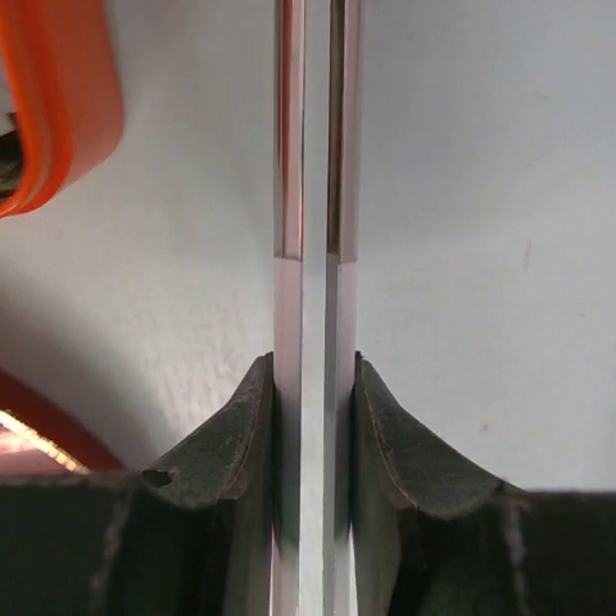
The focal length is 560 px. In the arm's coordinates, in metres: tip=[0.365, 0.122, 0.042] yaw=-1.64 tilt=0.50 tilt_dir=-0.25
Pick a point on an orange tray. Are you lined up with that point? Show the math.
Orange tray: at (50, 31)
Spot straight below the gripper: (306, 324)
Error right in the picture ≈ -0.047 m
Error up in the picture ≈ 0.080 m
Picture right, in the arm's axes = (cos(yaw), sin(yaw)) = (cos(-1.64), sin(-1.64)) = (-0.069, -0.998)
Picture up, in the arm's axes = (-sin(yaw), cos(yaw)) = (0.998, -0.069)
Move = error right × picture right + error up × picture up = -0.047 × (-0.069, -0.998) + 0.080 × (0.998, -0.069) = (0.083, 0.041) m
Target = tip + move = (0.365, 0.122) + (0.083, 0.041) = (0.448, 0.163) m
Distance to move = √(0.083² + 0.041²) = 0.093 m
Lined up (within 0.02 m)? 0.093 ≥ 0.02, so no
